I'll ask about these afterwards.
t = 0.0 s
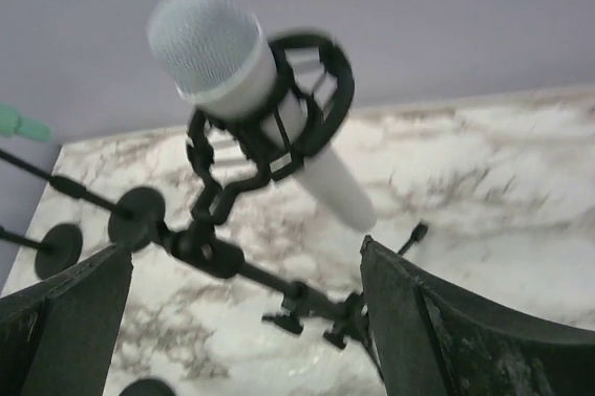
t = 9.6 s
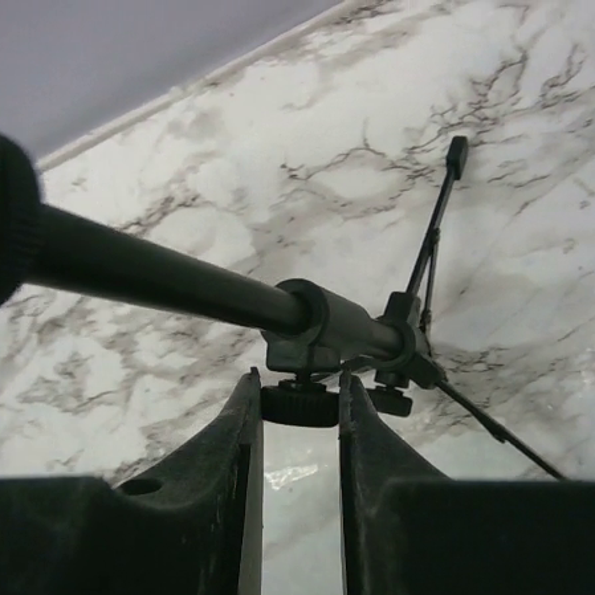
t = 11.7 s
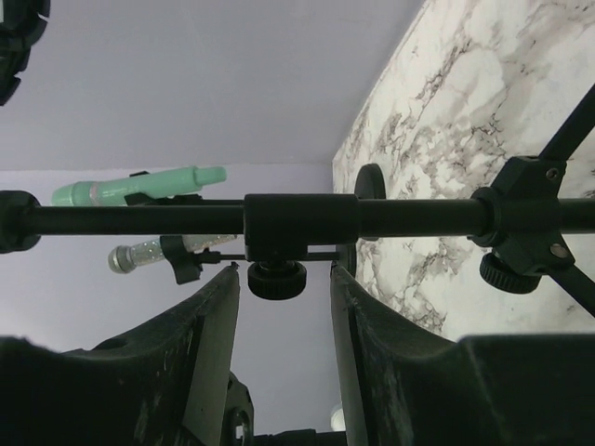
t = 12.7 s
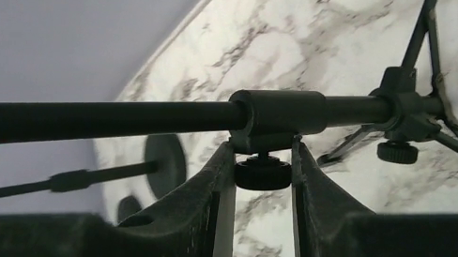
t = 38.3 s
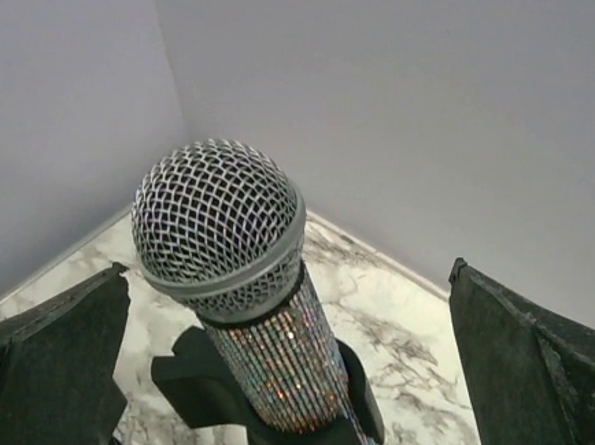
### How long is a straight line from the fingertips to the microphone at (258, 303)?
1.2 centimetres

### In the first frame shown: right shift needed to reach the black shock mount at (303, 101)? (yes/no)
yes

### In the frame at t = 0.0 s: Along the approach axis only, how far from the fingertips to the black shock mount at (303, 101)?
10.6 centimetres

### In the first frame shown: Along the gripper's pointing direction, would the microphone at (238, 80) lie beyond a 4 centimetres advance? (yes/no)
yes

